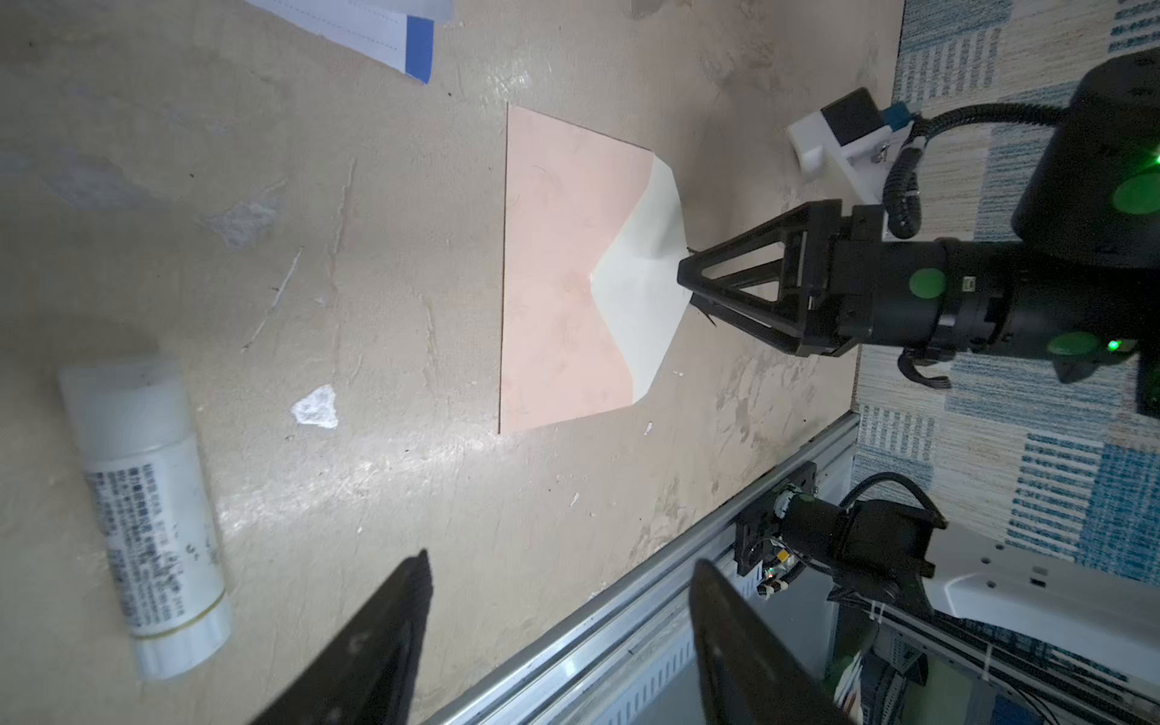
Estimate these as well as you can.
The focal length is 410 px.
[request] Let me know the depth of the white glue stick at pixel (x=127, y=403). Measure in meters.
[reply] It's 0.116m away.
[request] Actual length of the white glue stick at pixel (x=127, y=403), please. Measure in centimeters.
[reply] Probably 9.6cm.
